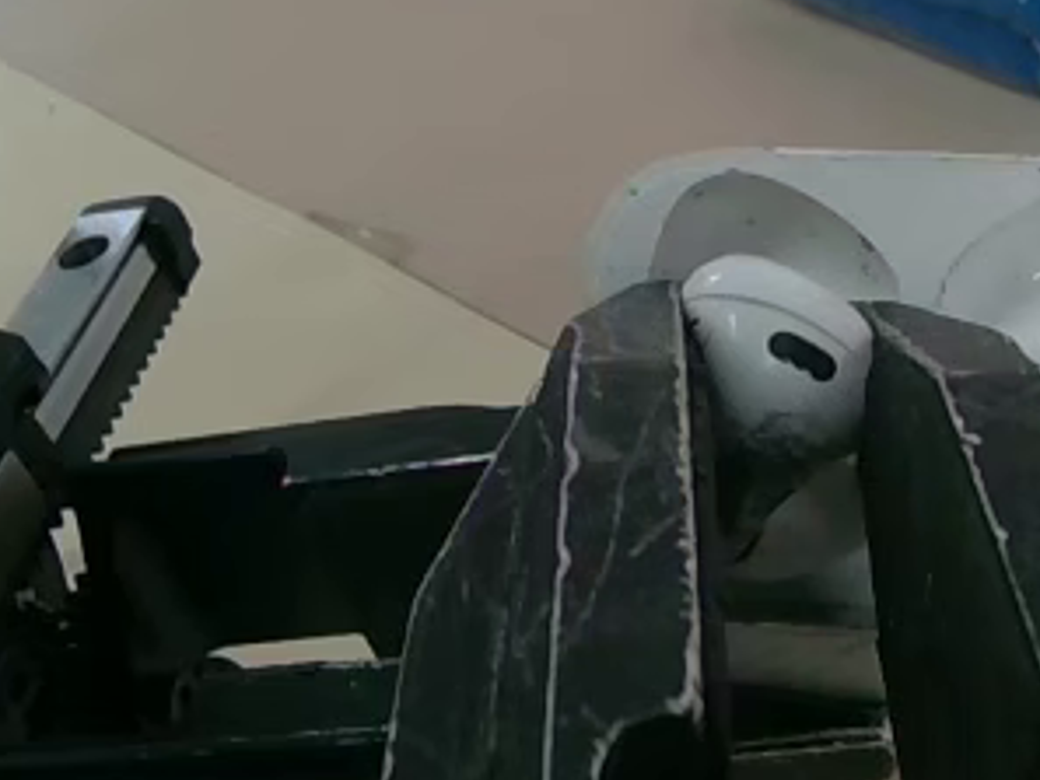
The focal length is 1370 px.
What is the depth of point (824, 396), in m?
0.09
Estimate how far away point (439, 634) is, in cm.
6.3
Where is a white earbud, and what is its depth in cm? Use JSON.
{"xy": [786, 341], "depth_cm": 9.2}
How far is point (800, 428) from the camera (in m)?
0.09
